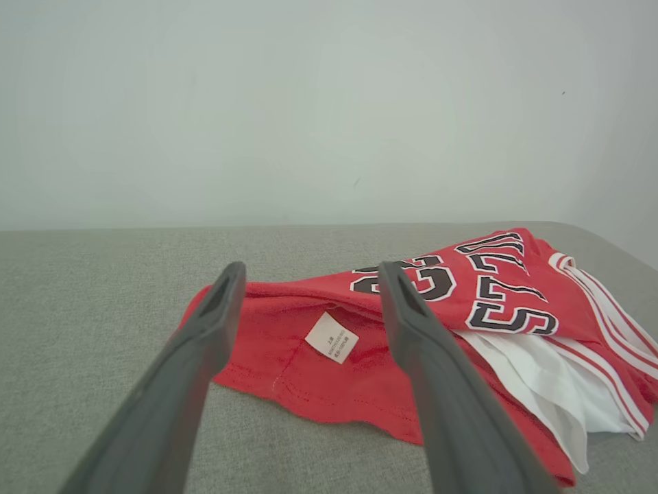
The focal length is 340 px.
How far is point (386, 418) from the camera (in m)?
0.192
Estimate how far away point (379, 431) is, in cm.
19.3
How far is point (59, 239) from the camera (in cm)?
32.5
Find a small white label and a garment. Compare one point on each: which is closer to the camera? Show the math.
Small white label: at (332, 338), depth ≈ 22.4 cm
Garment: at (526, 287), depth ≈ 25.1 cm
Depths: 22.4 < 25.1
Answer: small white label
